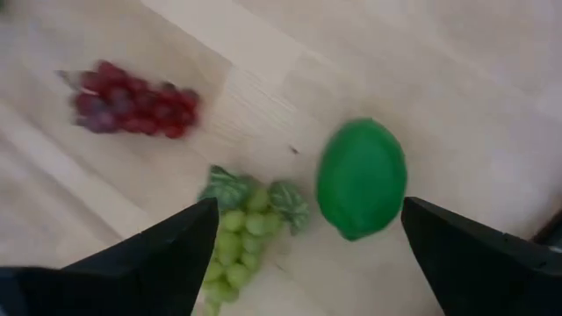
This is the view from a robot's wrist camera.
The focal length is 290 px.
Camera-to-pixel [423, 164] range, in millimetres? A rough figure will do. Roughly 228 mm.
depth from camera for pixel [87, 165]
[millimetres] A rough figure will do. Roughly 328 mm.
Find the distance between pixel [41, 68] and the camera. [millimetres] A rough figure will do. Roughly 330 mm.
